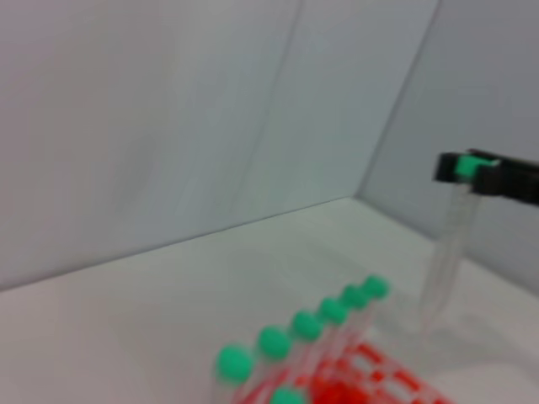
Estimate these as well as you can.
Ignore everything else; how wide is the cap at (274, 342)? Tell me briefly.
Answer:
I'd say 0.8 inches.
